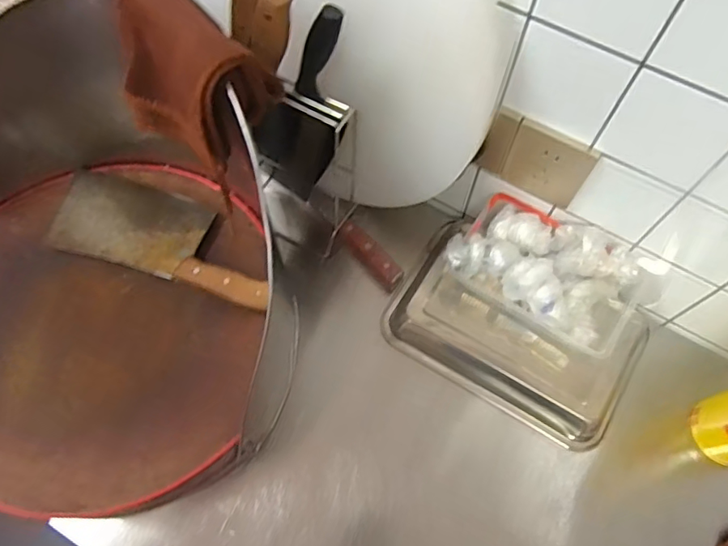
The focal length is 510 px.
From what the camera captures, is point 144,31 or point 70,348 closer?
point 144,31

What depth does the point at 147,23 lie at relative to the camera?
44.3cm

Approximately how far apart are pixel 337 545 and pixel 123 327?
35.2 centimetres

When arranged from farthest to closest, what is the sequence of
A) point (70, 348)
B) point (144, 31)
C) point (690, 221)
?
point (690, 221) → point (70, 348) → point (144, 31)

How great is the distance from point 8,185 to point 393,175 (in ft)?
1.603

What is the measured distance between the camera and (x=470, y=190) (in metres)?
0.688

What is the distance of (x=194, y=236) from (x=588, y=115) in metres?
0.449

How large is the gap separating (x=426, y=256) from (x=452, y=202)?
0.262 ft

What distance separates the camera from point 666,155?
1.581 feet

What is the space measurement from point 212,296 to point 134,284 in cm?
10.0

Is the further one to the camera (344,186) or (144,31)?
(344,186)

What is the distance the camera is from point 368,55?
21.07 inches

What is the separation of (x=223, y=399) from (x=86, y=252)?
0.258 meters

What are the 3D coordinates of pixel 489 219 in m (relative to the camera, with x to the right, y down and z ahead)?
(0.156, -0.062, 0.645)

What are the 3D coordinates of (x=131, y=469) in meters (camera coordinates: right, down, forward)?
(-0.241, 0.205, 0.508)

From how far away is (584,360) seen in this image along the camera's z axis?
2.004 ft

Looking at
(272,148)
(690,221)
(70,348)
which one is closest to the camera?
(70,348)

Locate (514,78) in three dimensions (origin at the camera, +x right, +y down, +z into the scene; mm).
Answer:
(145, -183, 516)

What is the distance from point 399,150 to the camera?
1.954 ft

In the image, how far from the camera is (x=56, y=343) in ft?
1.918

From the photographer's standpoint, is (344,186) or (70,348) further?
(344,186)

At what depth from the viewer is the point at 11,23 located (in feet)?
1.661

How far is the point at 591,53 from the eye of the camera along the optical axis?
17.90 inches
